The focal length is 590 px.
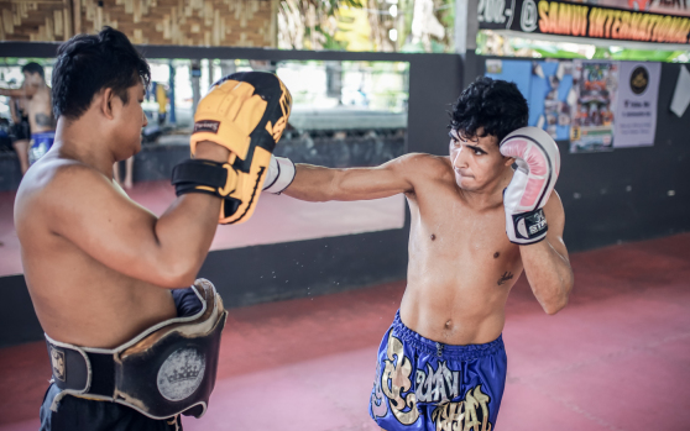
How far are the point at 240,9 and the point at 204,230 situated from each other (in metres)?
8.79

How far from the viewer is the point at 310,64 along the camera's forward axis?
716 centimetres

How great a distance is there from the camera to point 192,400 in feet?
4.94

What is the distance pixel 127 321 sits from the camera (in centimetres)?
143

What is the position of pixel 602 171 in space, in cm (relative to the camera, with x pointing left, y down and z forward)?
(-272, -47, 620)

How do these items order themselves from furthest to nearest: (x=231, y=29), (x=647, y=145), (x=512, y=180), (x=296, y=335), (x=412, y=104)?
1. (x=231, y=29)
2. (x=647, y=145)
3. (x=412, y=104)
4. (x=296, y=335)
5. (x=512, y=180)

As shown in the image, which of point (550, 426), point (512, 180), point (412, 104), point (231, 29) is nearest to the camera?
point (512, 180)

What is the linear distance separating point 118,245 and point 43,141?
14.7ft

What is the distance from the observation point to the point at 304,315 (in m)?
4.37

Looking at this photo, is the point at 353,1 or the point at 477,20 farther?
the point at 353,1

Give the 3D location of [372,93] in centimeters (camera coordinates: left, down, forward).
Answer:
(-56, -246, 1194)

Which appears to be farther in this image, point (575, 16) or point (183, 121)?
point (183, 121)

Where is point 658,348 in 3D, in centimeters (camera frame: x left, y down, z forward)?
(-209, 89, 389)

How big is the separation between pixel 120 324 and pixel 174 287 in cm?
28

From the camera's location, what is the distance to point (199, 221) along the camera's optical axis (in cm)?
123

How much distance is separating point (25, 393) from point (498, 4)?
14.7ft

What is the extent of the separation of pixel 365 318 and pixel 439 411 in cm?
241

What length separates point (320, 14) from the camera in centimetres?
1005

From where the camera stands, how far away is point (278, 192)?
6.39 feet

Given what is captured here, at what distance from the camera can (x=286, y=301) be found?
15.3 feet

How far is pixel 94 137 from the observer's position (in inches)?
54.3

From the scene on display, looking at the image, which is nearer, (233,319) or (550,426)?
(550,426)

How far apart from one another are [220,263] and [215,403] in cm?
140
